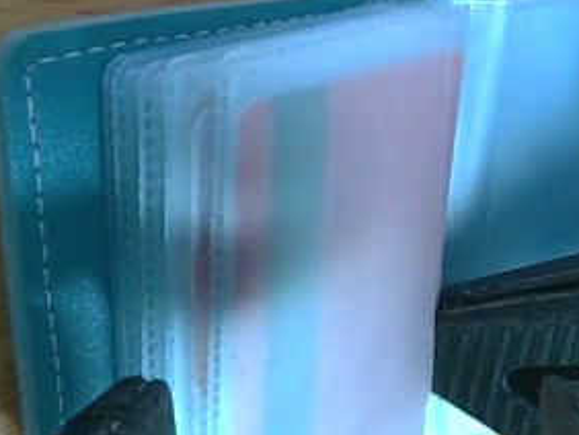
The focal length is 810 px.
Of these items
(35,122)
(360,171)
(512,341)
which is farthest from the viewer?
(512,341)

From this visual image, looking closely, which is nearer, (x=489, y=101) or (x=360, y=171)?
(x=360, y=171)

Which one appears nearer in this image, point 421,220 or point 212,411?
point 212,411

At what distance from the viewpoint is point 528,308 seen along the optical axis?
0.454 feet

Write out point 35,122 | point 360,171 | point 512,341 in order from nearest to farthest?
1. point 35,122
2. point 360,171
3. point 512,341

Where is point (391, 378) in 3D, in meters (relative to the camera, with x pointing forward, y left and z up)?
(0.135, -0.017, -0.026)

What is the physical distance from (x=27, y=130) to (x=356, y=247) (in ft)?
0.160

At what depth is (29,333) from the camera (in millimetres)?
98

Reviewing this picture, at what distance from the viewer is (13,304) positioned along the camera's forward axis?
9.6cm

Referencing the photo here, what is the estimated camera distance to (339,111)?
10.4 cm

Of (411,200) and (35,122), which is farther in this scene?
(411,200)

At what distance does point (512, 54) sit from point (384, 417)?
0.218 ft

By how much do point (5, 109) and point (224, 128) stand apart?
0.023 m

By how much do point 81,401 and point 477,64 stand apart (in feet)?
0.265

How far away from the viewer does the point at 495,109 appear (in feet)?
0.459

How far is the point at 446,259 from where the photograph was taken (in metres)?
0.145

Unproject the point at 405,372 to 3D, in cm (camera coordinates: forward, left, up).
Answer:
(13.8, -2.0, -2.6)

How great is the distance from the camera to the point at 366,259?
0.119m

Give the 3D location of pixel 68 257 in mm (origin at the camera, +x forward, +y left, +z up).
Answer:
(97, 26, -4)

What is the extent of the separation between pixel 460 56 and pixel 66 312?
69mm

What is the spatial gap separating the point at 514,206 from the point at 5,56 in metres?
0.099

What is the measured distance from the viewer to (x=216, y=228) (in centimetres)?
9.5

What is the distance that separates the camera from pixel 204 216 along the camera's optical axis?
0.308ft
